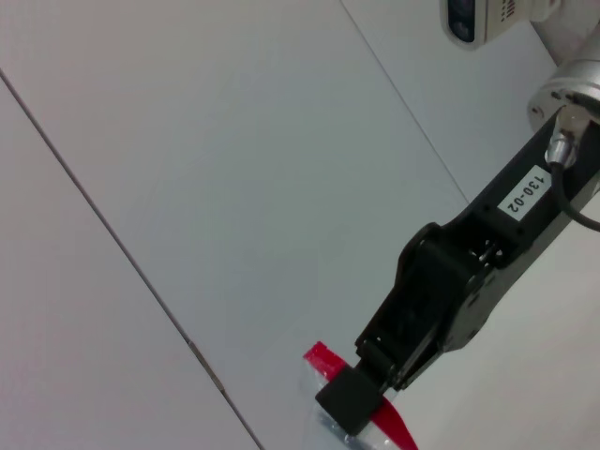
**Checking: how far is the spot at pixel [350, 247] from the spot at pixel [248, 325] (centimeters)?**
14.2 centimeters.

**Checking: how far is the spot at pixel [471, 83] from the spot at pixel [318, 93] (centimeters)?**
28.4 centimeters.

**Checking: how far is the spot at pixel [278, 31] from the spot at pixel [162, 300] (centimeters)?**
29.7 centimeters.

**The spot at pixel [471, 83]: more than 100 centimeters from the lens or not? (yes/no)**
No.

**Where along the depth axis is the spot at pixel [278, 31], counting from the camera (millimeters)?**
564 millimeters.

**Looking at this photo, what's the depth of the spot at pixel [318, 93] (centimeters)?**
57.8 centimeters.

